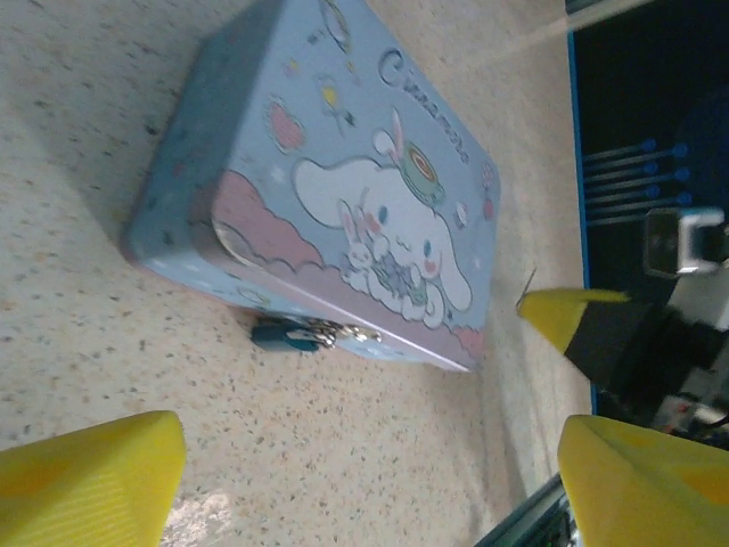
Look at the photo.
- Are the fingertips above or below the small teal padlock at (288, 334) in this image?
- In the image, the fingertips are below the small teal padlock at (288, 334).
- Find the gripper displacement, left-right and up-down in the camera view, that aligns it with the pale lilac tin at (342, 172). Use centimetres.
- Jog 1.2cm to the left and 3.0cm up.
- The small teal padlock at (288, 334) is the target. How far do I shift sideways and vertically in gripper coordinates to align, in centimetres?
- Move 3.8cm to the left and 4.5cm down.
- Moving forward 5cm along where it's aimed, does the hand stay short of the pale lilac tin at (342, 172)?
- yes
